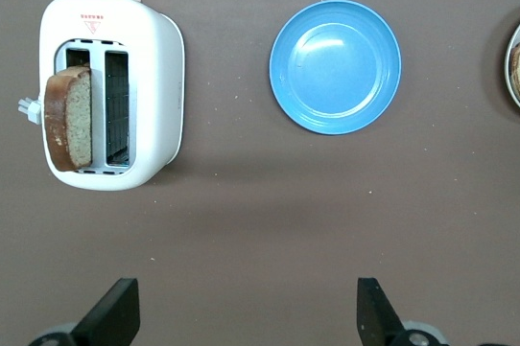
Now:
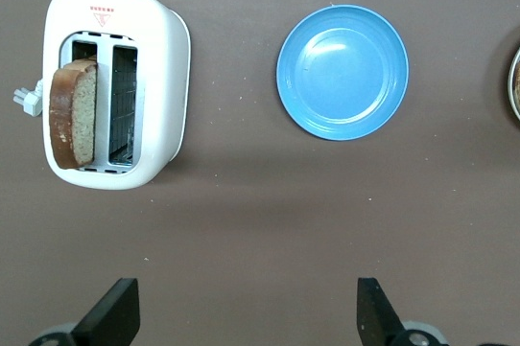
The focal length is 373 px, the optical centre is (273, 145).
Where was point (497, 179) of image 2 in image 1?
[499, 167]
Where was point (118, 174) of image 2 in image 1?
[115, 175]
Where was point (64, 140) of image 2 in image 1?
[60, 143]
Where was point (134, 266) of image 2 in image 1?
[141, 267]
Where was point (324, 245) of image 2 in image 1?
[327, 240]
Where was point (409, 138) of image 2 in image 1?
[406, 129]
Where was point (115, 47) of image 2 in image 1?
[107, 53]
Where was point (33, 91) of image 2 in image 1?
[36, 100]
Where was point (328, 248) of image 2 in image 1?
[331, 242]
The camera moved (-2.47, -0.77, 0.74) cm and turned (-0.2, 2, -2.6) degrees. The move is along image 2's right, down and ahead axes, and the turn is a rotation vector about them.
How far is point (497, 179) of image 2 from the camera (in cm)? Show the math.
Same point in image 1: (499, 167)
Lens distortion: small
Corrected for the turn = (499, 167) rotated by (0.2, -2, 2.6) degrees = (480, 175)
Disparity in x = 480 - 497 = -17 px
Pixels from centre = 480 - 273 = 207 px
Depth = (focal length * move right - pixels from centre * move ahead) / disparity = (373 * (-2.47) - 207 * 0.74) / (-17) = (-921.31 - 153.18) / (-17) = -1074.49 / (-17) = 63.2 cm
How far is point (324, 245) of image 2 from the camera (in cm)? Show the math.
Same point in image 1: (327, 240)
Lens distortion: small
Corrected for the turn = (327, 240) rotated by (0.2, -2, 2.6) degrees = (309, 240)
Disparity in x = 309 - 324 = -15 px
Pixels from centre = 309 - 273 = 36 px
Depth = (focal length * move right - pixels from centre * move ahead) / disparity = (373 * (-2.47) - 36 * 0.74) / (-15) = (-921.31 - 26.64) / (-15) = -947.95 / (-15) = 63.2 cm
